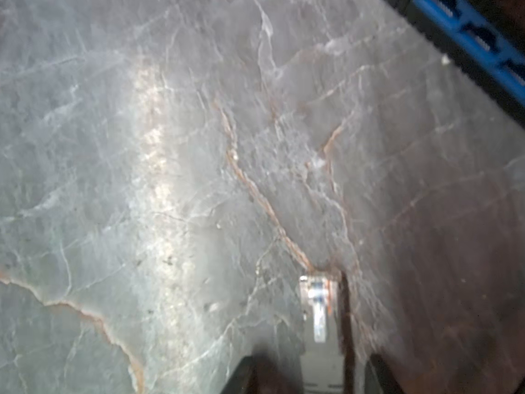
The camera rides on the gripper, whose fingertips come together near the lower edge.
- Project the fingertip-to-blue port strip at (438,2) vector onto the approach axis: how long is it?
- 44 mm
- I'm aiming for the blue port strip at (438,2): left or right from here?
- right
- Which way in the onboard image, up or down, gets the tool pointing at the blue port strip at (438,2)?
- up
